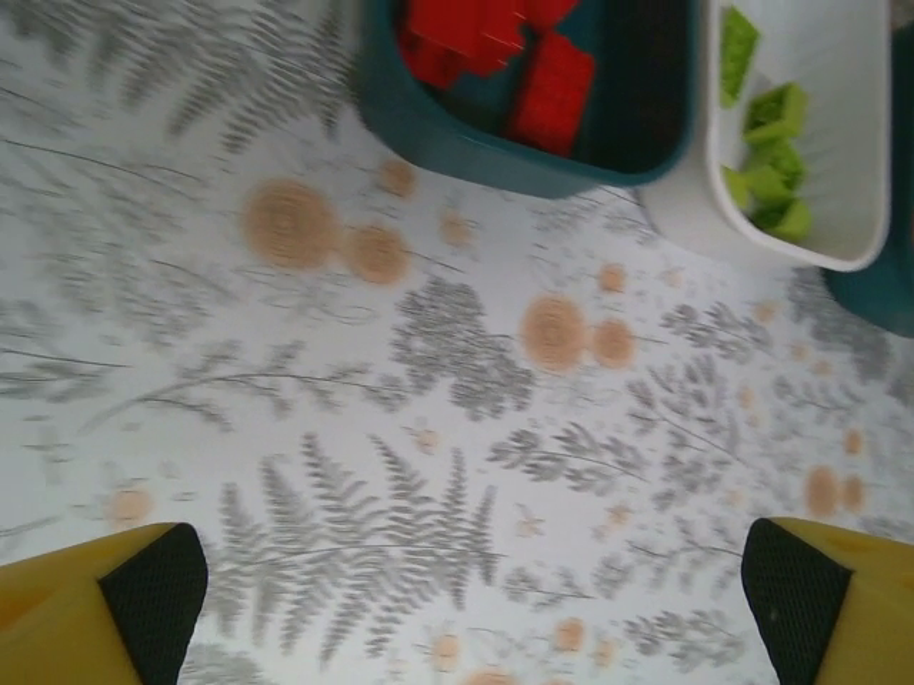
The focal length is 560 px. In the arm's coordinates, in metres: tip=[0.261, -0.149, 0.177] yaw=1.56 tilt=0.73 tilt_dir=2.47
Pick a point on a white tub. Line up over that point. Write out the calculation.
White tub: pixel (843, 86)
Spot straight below the gripper: (288, 460)
Error right in the picture ≈ 0.360 m
Error up in the picture ≈ 0.236 m
Picture right, in the arm's axes = (cos(yaw), sin(yaw)) = (cos(1.56), sin(1.56)) = (0.011, 1.000)
Picture up, in the arm's axes = (-sin(yaw), cos(yaw)) = (-1.000, 0.011)
Move = error right · picture right + error up · picture up = 0.360 · (0.011, 1.000) + 0.236 · (-1.000, 0.011) = (-0.232, 0.363) m
Goal = tip + move = (0.261, -0.149) + (-0.232, 0.363) = (0.029, 0.214) m
Distance to move = √((-0.232)² + 0.363²) = 0.431 m
Lined up before the move (within 0.02 m)? 0.431 ≥ 0.02, so no
